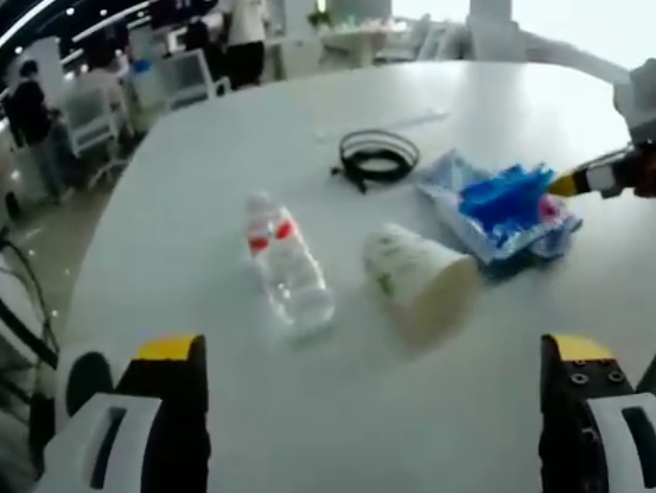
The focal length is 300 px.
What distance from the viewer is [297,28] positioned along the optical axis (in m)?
4.385

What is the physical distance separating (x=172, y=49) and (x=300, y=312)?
3237 mm

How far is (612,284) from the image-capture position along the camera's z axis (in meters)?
0.205

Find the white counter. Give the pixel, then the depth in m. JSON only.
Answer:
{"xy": [499, 96], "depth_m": 0.645}

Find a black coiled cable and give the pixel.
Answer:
(378, 156)

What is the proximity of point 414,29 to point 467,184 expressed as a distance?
272.7 centimetres

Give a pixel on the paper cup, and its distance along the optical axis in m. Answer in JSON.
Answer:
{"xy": [418, 282], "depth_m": 0.200}

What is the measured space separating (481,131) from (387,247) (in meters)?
0.414

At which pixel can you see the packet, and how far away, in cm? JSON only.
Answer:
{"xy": [499, 210], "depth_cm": 26.7}

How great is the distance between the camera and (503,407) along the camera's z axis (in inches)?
6.53

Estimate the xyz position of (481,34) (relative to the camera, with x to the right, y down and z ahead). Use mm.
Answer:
(744, -1066, 1054)

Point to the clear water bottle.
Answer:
(287, 270)

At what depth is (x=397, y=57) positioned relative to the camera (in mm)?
2207

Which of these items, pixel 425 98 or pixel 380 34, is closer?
pixel 425 98

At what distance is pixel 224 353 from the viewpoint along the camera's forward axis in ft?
0.773

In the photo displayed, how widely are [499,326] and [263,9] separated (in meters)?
2.869

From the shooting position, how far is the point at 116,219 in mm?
414

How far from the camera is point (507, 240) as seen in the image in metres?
0.247

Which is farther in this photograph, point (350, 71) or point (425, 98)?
point (350, 71)

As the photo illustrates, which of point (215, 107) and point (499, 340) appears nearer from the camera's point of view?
point (499, 340)

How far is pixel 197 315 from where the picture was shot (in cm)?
26.7

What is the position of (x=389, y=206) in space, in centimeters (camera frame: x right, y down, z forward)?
(7.4, -4.8, 35.0)
